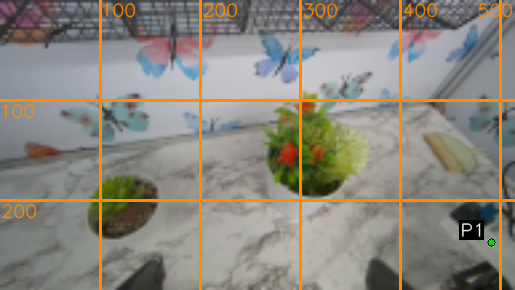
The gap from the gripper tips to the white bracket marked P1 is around 0.32 m.
